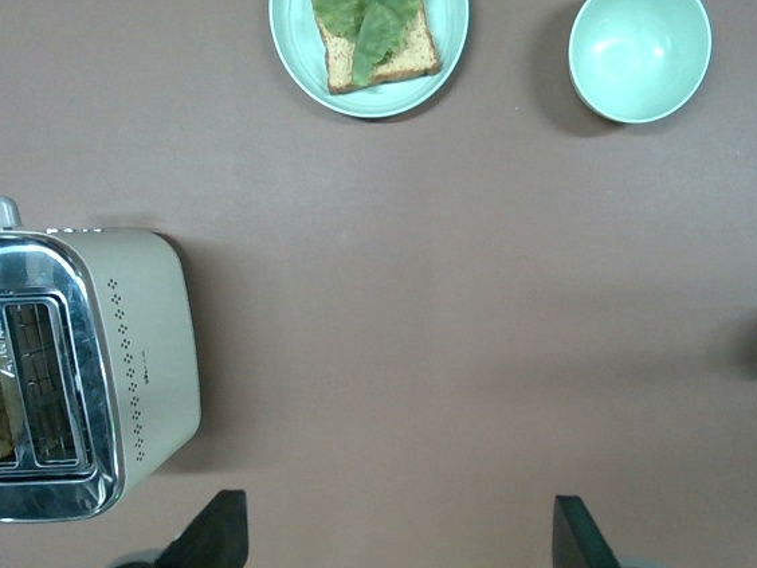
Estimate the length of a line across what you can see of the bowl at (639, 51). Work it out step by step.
True span ≈ 13.1 cm
Opposite edges: (569, 61), (708, 61)
Apparent span = 708 - 569 = 139 px
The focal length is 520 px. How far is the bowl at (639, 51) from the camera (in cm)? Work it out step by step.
Depth = focal length * true span / apparent span = 520 * 13.1 / 139 = 49.0 cm
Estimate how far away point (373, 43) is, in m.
0.51
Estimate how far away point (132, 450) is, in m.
0.47
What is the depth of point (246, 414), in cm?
61.9
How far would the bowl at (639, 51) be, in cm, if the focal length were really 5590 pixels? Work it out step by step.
Depth = focal length * true span / apparent span = 5590 * 13.1 / 139 = 526.8 cm
